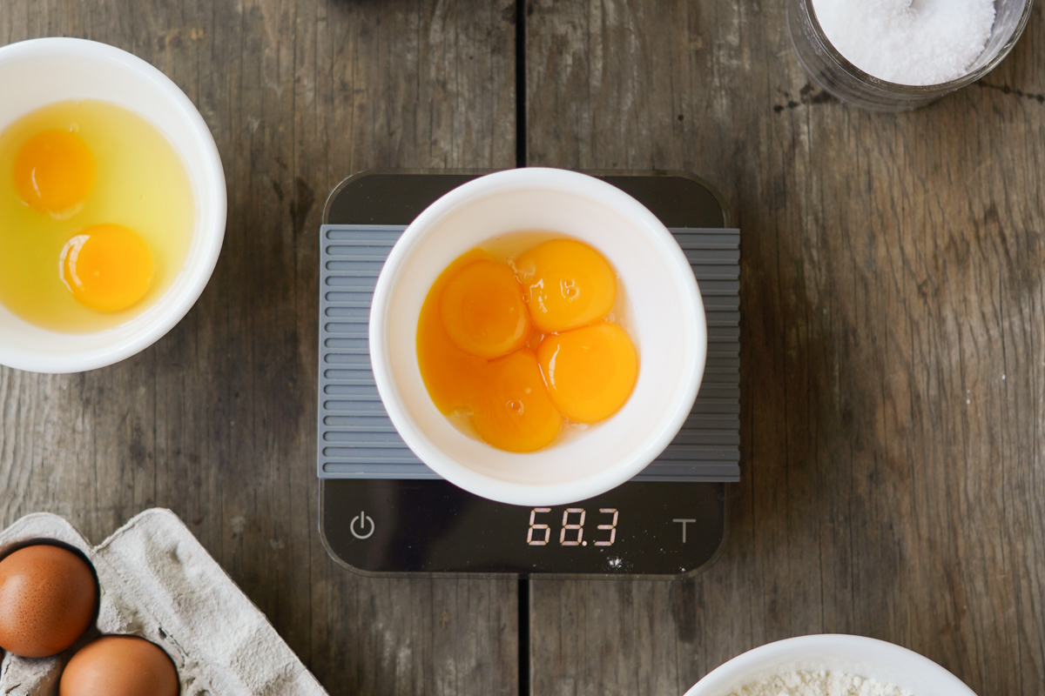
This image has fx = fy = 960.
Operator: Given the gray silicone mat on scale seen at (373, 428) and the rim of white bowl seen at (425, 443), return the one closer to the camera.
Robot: the rim of white bowl
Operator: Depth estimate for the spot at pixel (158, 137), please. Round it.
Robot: roughly 40 cm
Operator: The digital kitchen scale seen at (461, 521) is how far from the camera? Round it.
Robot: roughly 41 cm
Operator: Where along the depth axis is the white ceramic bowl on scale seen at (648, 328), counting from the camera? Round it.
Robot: roughly 37 cm
